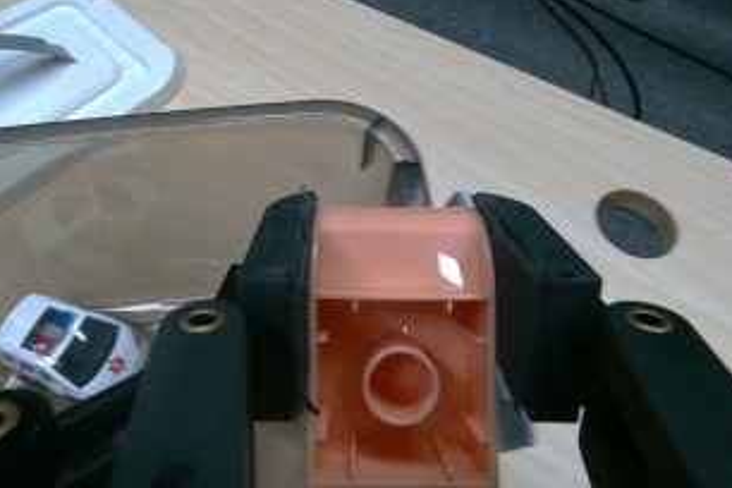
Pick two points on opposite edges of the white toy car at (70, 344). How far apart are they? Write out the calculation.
Actual size ≈ 3.7 cm
Endpoints: (56, 390), (82, 310)
Size in pixels = sqrt((82 - 56)^2 + (390 - 310)^2) = 84 px
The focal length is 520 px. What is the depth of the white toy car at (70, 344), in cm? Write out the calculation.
Depth = focal length * actual size / size in pixels = 520 * 3.7 / 84 = 22.9 cm
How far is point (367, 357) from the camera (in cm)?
8.9
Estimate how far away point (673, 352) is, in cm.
6.1
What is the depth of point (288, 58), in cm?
40.1
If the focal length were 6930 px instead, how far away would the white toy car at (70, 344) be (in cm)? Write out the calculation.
Depth = focal length * actual size / size in pixels = 6930 * 3.7 / 84 = 305.2 cm
